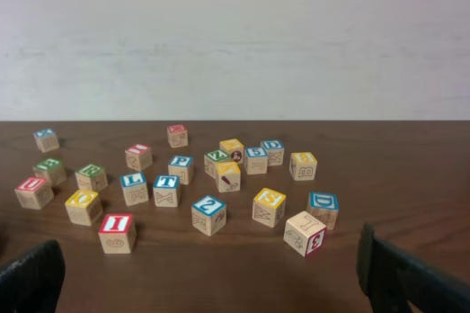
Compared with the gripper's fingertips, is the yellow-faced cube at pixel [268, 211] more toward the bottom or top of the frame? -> top
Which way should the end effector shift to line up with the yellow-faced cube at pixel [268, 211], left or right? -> right
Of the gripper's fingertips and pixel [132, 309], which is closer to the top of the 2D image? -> the gripper's fingertips
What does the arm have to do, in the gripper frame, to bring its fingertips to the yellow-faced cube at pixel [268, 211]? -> right by 68 millimeters, down by 124 millimeters and forward by 213 millimeters
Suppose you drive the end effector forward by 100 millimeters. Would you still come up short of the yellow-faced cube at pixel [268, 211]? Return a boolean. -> true
